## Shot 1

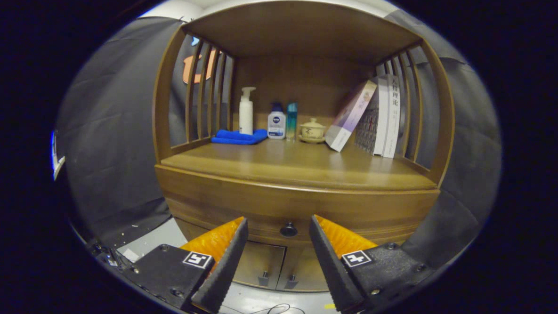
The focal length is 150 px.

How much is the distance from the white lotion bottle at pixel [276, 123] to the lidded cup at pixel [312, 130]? around 128 mm
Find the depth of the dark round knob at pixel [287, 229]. around 189 mm
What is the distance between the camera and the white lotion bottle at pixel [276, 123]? around 487 mm
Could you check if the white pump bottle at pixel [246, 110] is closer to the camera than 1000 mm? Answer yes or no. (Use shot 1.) yes
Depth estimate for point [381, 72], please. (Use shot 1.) around 327 mm
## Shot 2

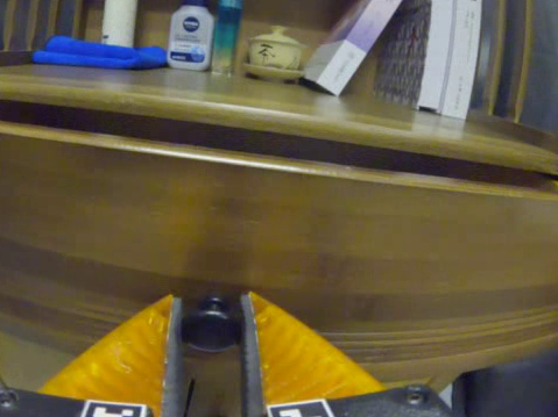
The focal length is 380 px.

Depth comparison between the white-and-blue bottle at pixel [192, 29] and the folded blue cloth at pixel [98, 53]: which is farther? the white-and-blue bottle
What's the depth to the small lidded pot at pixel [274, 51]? around 425 mm
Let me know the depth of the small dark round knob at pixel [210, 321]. around 129 mm
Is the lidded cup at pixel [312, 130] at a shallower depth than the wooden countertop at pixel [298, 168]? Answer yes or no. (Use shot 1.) no
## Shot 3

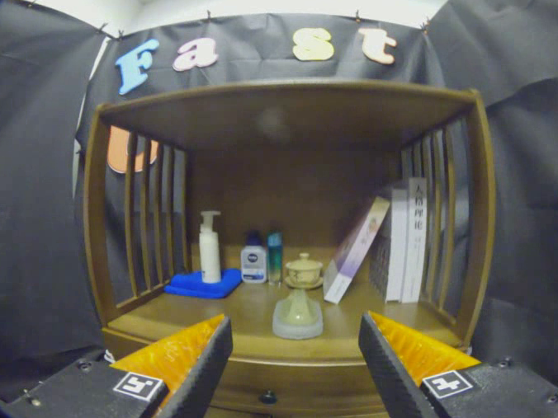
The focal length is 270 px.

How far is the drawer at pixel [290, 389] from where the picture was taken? around 263 mm
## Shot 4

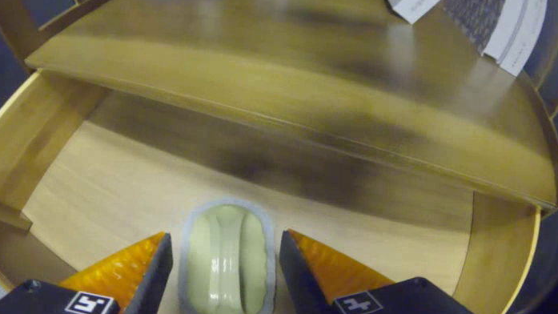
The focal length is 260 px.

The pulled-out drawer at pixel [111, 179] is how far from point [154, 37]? around 170 mm
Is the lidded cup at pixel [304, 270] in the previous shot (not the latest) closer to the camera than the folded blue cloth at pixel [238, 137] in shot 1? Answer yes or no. no
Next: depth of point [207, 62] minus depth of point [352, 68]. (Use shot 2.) around 104 mm
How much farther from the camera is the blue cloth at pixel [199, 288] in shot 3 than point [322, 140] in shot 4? 378 mm
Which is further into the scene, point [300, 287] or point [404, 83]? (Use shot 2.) point [404, 83]
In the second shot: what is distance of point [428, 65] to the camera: around 364 mm
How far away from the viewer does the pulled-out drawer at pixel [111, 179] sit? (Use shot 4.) around 226 mm
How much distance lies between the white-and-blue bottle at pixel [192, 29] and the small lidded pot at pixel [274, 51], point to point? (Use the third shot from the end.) around 125 mm
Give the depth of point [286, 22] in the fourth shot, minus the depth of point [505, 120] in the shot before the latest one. -434 mm
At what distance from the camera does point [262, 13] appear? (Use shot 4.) around 193 mm
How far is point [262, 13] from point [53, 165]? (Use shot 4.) around 302 mm
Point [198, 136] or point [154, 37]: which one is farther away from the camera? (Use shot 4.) point [198, 136]
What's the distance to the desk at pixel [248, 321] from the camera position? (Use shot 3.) around 394 mm
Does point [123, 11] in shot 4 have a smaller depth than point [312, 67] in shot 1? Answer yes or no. yes
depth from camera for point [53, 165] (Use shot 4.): around 219 mm
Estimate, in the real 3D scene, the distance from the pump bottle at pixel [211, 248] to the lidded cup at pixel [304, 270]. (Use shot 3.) around 214 mm
